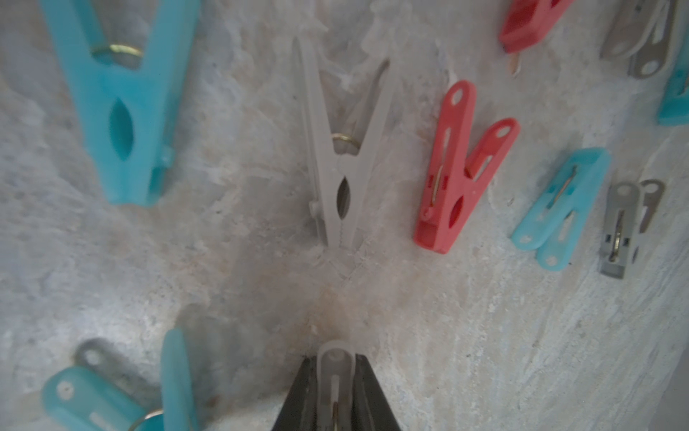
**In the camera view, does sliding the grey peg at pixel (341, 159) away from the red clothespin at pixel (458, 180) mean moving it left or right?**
left

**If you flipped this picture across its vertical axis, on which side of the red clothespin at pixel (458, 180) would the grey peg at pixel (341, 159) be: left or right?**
right

